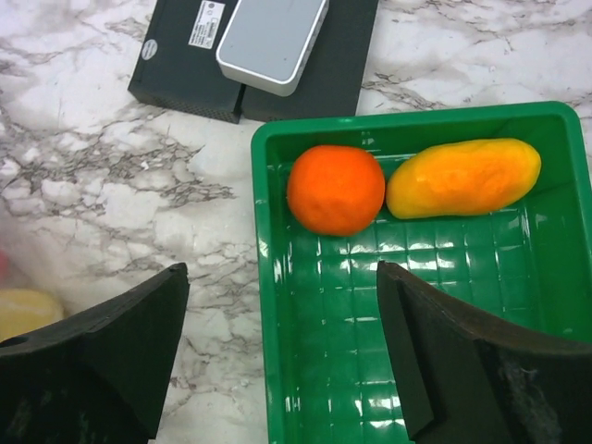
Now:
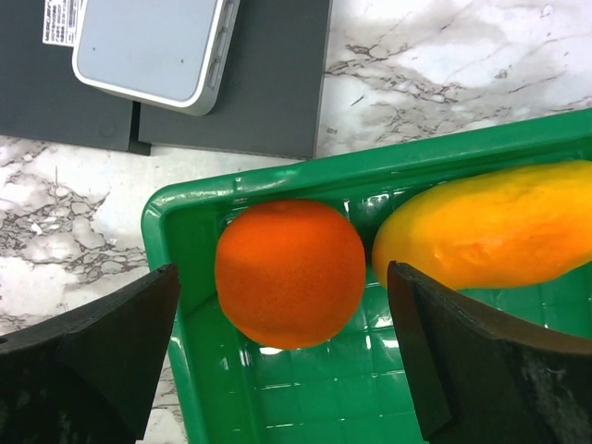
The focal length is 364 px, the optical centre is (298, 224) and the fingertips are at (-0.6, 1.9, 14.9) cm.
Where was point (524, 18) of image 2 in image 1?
[480, 70]
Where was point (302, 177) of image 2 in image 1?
[354, 123]
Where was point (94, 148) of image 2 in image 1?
[200, 115]
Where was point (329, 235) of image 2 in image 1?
[365, 165]
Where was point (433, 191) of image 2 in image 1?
[426, 149]
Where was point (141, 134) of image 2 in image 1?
[243, 104]
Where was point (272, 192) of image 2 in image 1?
[335, 133]
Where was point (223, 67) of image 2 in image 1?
[303, 70]
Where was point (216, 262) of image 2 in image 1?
[291, 179]
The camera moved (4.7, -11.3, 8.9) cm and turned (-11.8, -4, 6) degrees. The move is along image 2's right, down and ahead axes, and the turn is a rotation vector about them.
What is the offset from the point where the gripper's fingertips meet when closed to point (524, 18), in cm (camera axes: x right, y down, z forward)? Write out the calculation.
In image 1: (480, 70)
Lens distortion: small
Corrected for the turn = (480, 70) rotated by (11.8, 4, -6) degrees = (515, -61)
Disparity in y = -61 - 18 = -79 px
Pixels from centre = -61 - 224 = -285 px
Depth = (focal length * move down - pixels from centre * move ahead) / disparity = (364 * (-11.3) - (-285) * 8.9) / (-79) = (-4113.2 - (-2536.5)) / (-79) = -1576.7 / (-79) = 20.0 cm
Right of the camera: about 12.7 cm
Down from the camera: about -11.6 cm
From the fingertips = (right, down, depth) - fingertips = (12.7, -11.6, 20.0) - (-0.6, 1.9, 14.9) = (13.3, -13.5, 5.1) cm
Is that point where the fingertips would close? no
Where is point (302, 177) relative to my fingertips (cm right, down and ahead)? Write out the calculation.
In image 1: (354, 123)
Lens distortion: small
Corrected for the turn = (354, 123) rotated by (11.8, 4, -6) degrees = (370, 27)
Disparity in y = 27 - 177 = -150 px
Pixels from centre = 27 - 224 = -197 px
Depth = (focal length * move down - pixels from centre * move ahead) / disparity = (364 * (-11.3) - (-197) * 8.9) / (-150) = (-4113.2 - (-1753.3)) / (-150) = -2359.9 / (-150) = 15.7 cm
Right of the camera = (x - centre x) * depth / focal length = (302 - 298) * 15.7 / 364 = 0.2 cm
Down from the camera = (y - centre y) * depth / focal length = (177 - 224) * 15.7 / 364 = -2.0 cm
From the fingertips = (right, down, depth) - fingertips = (0.2, -2.0, 15.7) - (-0.6, 1.9, 14.9) = (0.8, -3.9, 0.8) cm
Is that point where the fingertips would close? no
